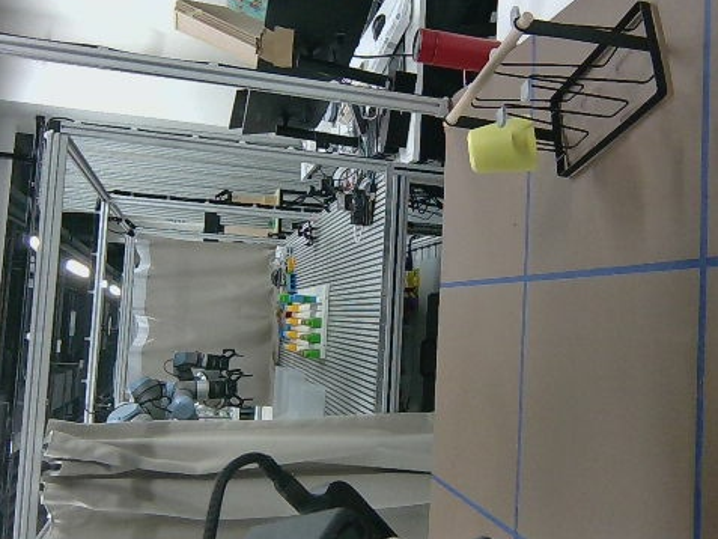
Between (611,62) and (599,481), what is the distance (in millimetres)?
537

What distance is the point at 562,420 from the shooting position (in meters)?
0.957

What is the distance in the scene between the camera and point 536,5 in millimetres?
1328

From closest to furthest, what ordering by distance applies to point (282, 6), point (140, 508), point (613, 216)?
point (613, 216) → point (140, 508) → point (282, 6)

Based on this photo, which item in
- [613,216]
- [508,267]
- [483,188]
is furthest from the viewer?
[483,188]

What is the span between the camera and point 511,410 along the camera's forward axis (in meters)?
1.117

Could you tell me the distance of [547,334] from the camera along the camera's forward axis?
39.93 inches

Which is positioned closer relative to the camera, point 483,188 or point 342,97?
point 483,188

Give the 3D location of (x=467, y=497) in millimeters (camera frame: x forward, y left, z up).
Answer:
(1270, -200, -421)

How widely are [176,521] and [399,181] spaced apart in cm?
110.6

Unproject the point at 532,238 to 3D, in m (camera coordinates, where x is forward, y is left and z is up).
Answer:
(1.081, -0.273, 0.049)

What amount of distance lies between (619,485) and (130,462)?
133.6 centimetres

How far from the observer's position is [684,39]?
0.750 metres

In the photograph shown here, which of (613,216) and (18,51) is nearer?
(613,216)

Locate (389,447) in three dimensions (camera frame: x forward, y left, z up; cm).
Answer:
(188.1, -8.2, -48.4)

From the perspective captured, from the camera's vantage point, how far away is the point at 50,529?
1.751m

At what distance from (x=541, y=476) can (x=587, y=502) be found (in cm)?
12.6

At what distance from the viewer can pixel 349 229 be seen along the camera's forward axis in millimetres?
2439

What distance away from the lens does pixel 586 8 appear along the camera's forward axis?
96.0cm

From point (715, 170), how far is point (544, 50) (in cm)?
46.6

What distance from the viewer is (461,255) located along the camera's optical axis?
1.374m

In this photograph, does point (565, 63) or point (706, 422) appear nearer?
point (706, 422)

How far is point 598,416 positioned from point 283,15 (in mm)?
1636
